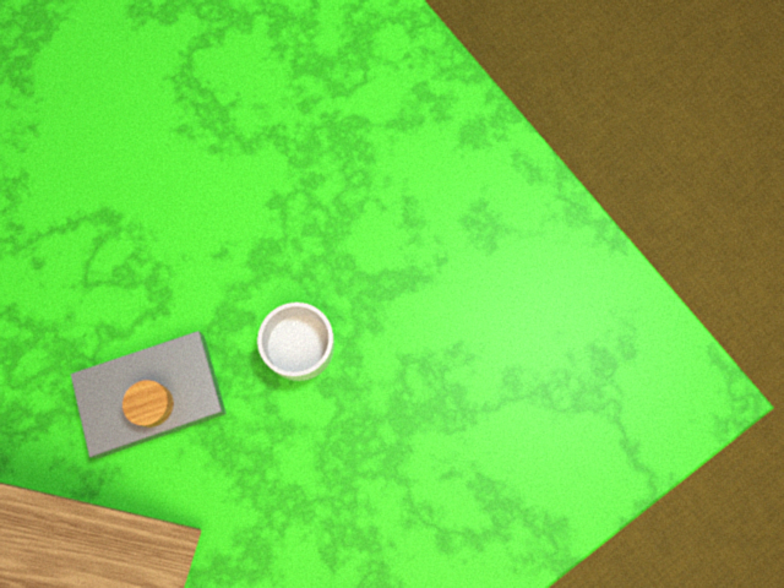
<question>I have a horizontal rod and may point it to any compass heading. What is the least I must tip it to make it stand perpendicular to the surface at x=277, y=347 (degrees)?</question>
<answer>90°</answer>
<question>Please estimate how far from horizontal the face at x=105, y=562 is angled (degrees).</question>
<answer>21°</answer>
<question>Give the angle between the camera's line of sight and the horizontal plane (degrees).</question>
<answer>74°</answer>
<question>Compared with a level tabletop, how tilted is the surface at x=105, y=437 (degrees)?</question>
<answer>0°</answer>
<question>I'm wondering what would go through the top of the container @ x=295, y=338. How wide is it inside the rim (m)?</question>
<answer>0.05 m</answer>
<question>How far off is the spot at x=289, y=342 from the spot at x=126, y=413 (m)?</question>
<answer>0.12 m</answer>
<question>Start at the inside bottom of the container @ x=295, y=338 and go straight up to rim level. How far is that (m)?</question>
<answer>0.02 m</answer>
